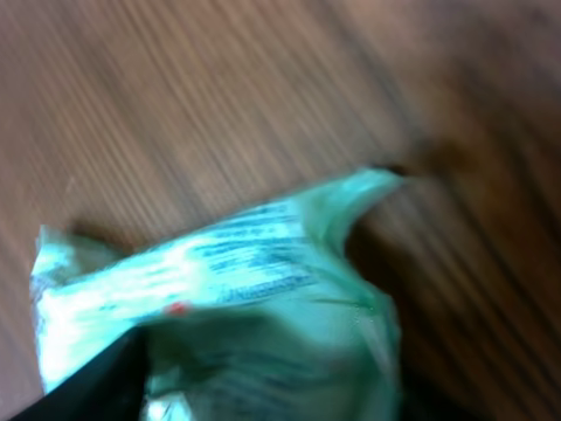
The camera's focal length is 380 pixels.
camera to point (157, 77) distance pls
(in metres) 0.111 m
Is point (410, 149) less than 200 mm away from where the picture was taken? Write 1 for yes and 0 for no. 1
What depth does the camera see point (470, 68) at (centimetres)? 7.9 cm
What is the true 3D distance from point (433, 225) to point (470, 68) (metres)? 0.033 m
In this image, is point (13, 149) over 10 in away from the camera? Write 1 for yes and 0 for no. 0
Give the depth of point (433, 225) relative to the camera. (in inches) 3.4 in
